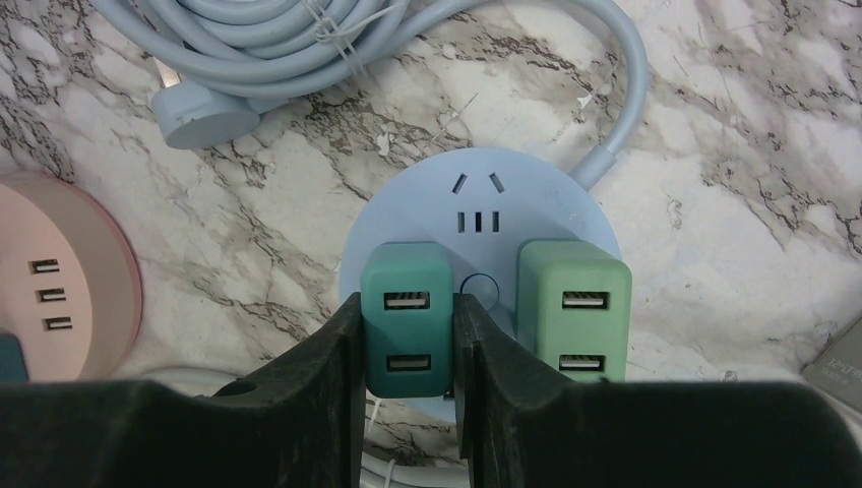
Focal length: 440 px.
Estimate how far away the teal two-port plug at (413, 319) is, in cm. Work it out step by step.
Real size ~ 2.4 cm
Edge pixels: (364, 321), (451, 319)
Size in the image = sqrt((451 - 364)**2 + (321 - 319)**2) = 87 px
Distance from the camera = focal length * real size / size in the image = 440 * 2.4 / 87 = 12.1 cm
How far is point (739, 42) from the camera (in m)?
0.175
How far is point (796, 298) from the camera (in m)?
0.189
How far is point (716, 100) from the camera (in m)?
0.179
